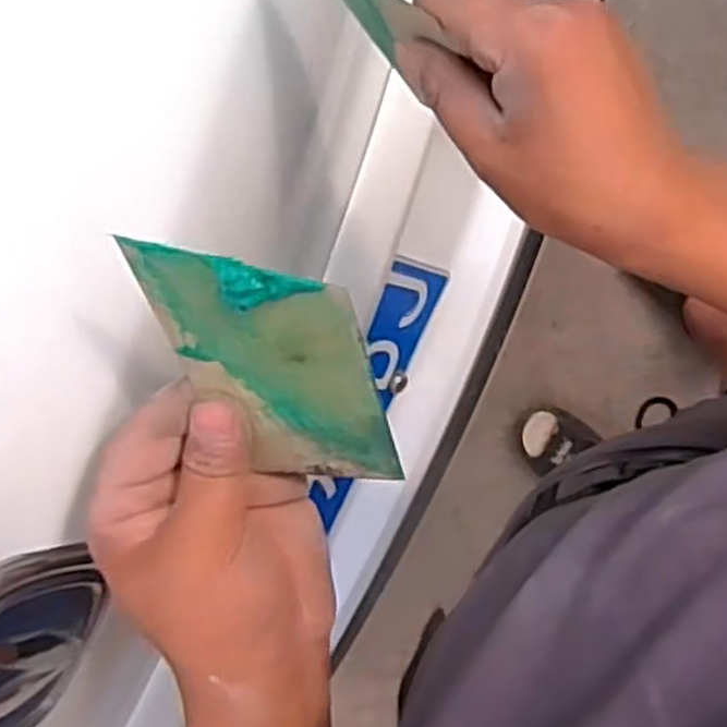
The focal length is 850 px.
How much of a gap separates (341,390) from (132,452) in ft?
0.290

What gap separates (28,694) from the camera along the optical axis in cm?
43.9

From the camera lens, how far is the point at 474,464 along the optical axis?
1.364m

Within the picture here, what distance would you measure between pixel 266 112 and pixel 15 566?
0.747 ft

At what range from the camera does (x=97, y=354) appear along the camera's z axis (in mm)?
395

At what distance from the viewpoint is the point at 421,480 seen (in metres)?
0.855

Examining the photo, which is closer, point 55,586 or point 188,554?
point 188,554

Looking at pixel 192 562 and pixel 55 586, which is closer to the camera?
pixel 192 562

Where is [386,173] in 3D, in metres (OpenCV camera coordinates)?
(0.018, -0.125, 0.562)

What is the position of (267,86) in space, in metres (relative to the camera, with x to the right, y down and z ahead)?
(-0.042, -0.129, 0.406)

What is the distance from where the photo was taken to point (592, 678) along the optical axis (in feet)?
0.984

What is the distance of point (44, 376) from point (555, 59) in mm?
246

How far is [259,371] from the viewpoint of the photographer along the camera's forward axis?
1.106ft

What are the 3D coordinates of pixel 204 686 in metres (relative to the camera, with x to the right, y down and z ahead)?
(-0.057, 0.124, 0.359)

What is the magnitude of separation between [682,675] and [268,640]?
0.158 meters

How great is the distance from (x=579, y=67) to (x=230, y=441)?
7.74 inches

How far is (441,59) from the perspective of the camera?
32.9 cm

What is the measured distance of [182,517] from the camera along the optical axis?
1.156ft

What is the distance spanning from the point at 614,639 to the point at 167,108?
0.278 meters

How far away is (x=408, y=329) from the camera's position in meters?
0.734
